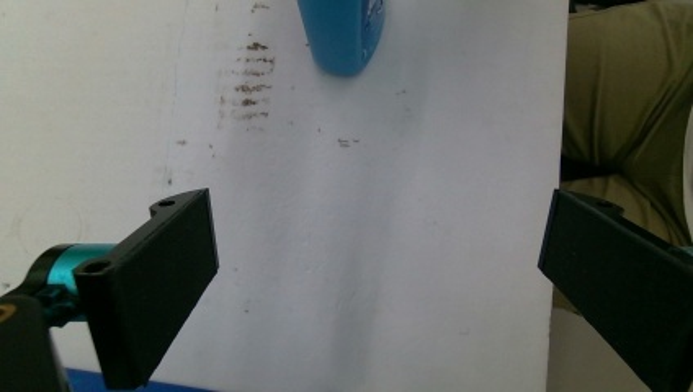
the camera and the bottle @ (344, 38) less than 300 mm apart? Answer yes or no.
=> Yes.
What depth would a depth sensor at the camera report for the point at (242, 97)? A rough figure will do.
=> About 272 mm.
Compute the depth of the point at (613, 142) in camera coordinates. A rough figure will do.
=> Close to 409 mm.
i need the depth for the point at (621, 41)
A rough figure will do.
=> I'd estimate 378 mm.
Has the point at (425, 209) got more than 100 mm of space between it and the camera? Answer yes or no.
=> Yes.
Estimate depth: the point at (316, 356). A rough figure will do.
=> That's 255 mm.
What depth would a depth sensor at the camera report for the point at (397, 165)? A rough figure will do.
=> It's roughly 264 mm from the lens.
